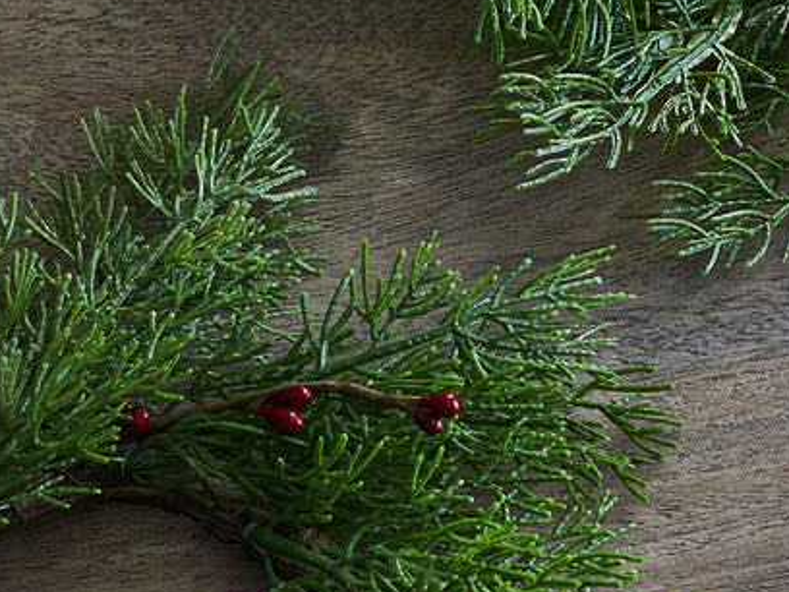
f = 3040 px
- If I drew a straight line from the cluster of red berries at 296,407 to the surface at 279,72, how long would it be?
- ~4.0 inches
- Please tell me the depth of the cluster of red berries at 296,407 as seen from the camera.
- ~24.1 inches
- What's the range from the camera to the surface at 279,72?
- ~27.1 inches
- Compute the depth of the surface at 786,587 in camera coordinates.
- ~24.5 inches
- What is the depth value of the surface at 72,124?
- ~26.6 inches
